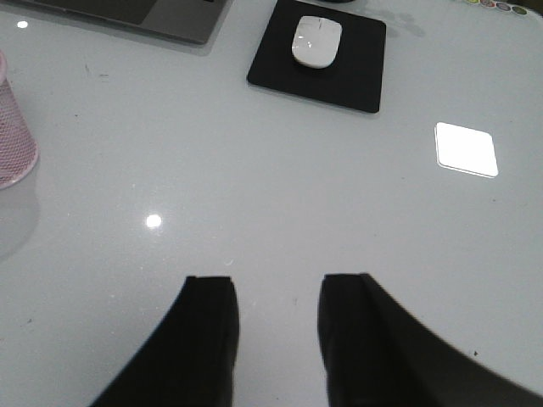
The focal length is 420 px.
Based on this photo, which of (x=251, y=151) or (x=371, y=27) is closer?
(x=251, y=151)

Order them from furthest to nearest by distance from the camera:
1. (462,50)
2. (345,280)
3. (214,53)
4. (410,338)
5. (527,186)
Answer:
1. (462,50)
2. (214,53)
3. (527,186)
4. (345,280)
5. (410,338)

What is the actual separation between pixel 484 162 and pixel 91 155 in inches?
16.49

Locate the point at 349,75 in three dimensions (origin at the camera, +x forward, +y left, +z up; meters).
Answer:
(0.533, -0.102, 0.150)

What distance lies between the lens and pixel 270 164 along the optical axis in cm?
42.9

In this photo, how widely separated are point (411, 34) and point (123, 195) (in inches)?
18.77

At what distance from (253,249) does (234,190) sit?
67 millimetres

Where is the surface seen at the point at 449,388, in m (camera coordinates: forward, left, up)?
(0.064, -0.027, -0.030)

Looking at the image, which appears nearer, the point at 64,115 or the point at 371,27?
the point at 64,115

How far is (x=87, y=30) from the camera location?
0.519m

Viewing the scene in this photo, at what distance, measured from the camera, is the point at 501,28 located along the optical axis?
662mm

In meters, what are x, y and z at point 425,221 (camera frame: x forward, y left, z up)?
(0.411, -0.154, -0.027)

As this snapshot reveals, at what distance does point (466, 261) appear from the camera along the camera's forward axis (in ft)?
1.279

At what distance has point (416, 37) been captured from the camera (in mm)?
612

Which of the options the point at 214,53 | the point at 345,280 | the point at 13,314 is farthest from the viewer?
the point at 214,53

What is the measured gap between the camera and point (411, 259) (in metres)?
0.384

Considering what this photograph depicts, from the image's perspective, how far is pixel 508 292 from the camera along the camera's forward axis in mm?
376

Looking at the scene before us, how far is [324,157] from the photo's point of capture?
44.5 centimetres

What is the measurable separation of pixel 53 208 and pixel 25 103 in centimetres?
14.1

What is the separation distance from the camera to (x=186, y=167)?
41.2cm

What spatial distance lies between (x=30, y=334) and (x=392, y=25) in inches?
23.38

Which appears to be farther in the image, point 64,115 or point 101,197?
point 64,115

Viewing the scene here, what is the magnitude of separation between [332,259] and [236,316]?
0.275 metres
